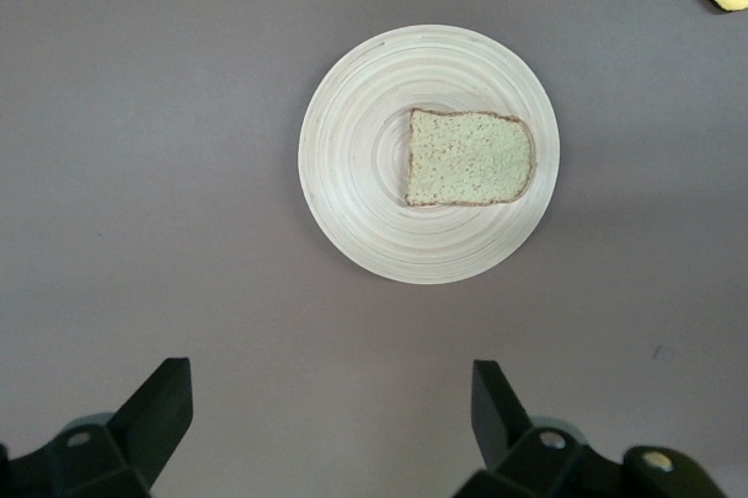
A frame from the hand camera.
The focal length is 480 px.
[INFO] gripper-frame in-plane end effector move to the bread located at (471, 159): 5.4 inches to the right and 3.3 inches up
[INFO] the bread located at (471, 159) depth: 22.0 inches
